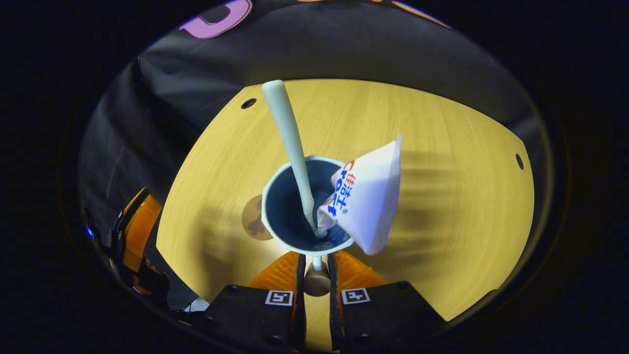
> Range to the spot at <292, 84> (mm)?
398
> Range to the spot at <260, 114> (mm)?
362
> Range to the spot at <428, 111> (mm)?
262
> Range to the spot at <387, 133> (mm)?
260
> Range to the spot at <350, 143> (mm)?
268
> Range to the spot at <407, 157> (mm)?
234
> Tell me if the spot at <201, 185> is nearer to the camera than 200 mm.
Nope.
